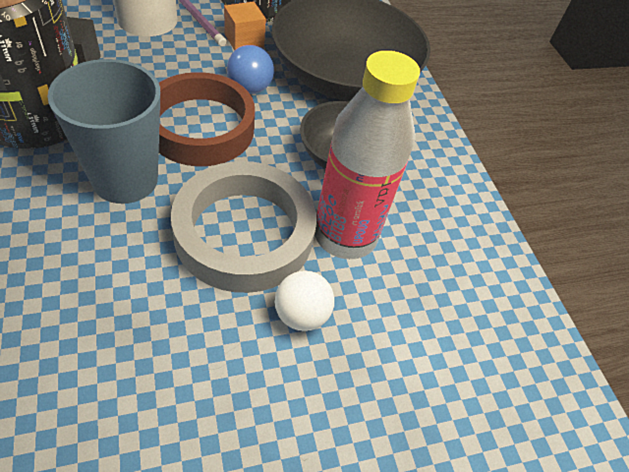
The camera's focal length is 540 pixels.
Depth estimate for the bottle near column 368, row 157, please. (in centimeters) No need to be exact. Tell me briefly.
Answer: About 32 cm from the camera.
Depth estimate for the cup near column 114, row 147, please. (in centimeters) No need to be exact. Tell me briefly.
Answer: About 36 cm from the camera.
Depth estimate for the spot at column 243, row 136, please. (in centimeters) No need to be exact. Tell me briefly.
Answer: About 44 cm from the camera.
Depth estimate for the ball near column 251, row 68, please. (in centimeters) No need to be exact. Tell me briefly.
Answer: About 47 cm from the camera.
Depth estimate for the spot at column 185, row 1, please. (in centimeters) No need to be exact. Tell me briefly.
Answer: About 57 cm from the camera.
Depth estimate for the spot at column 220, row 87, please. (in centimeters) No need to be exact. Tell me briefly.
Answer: About 48 cm from the camera.
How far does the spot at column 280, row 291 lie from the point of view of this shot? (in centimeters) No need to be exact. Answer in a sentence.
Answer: Its depth is about 35 cm.
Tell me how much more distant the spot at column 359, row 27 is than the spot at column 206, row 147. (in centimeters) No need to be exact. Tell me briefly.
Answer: 13 cm behind.
